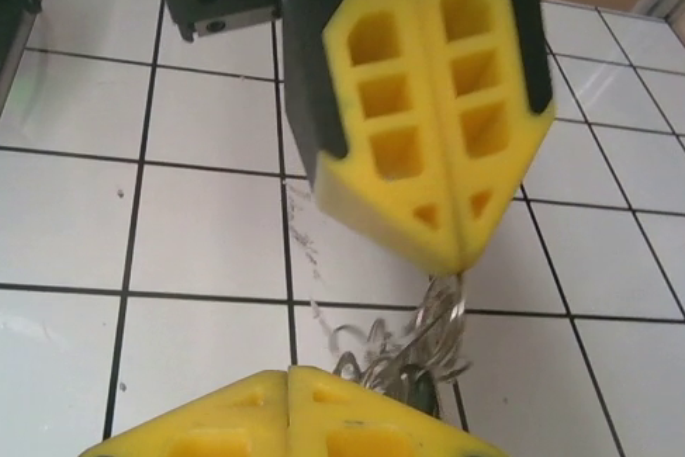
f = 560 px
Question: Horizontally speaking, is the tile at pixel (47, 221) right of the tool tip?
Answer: Nope

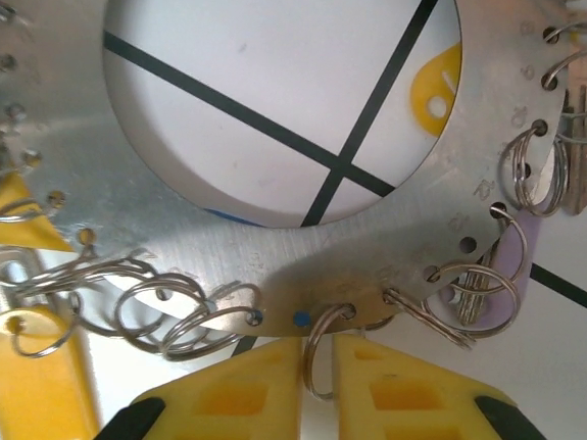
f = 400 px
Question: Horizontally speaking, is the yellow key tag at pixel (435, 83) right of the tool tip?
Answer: Yep

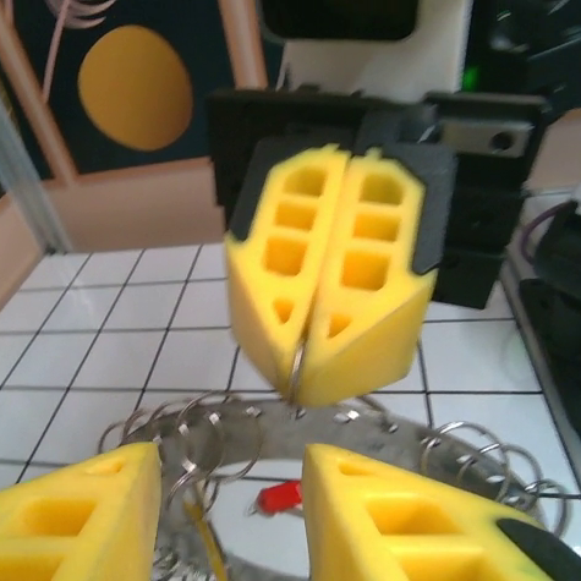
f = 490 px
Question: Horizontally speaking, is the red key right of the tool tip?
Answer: Yep

